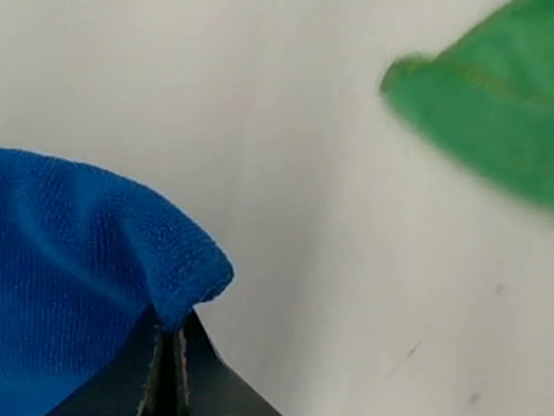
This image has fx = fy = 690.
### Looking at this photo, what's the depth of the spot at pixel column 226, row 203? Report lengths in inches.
14.9 inches

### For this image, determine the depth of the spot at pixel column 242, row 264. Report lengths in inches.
14.4 inches

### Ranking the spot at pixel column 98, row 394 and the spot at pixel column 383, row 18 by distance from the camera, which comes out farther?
the spot at pixel column 383, row 18

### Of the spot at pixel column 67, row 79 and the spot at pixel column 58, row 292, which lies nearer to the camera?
the spot at pixel column 58, row 292

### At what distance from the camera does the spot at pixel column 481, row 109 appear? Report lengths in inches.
14.3 inches

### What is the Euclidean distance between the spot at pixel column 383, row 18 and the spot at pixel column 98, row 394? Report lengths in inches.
13.7 inches

